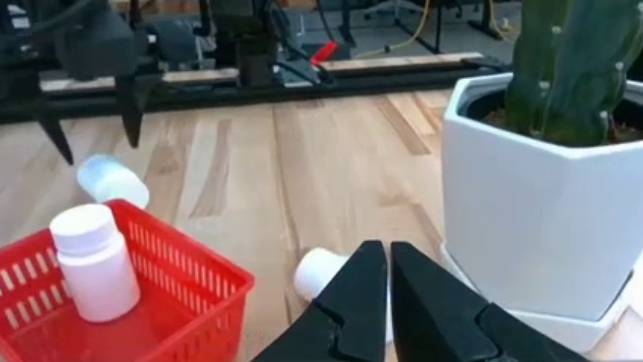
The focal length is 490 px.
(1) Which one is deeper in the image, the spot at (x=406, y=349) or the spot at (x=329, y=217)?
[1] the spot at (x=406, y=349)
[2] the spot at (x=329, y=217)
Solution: 2
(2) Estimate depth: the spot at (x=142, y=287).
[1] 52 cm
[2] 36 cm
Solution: 2
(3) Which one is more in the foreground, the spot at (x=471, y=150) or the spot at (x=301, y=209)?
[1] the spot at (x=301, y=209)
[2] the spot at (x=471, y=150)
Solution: 2
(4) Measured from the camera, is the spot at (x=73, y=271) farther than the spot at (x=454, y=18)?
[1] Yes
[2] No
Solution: 2
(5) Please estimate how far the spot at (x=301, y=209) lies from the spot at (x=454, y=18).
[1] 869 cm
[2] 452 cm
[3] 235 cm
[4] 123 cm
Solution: 2
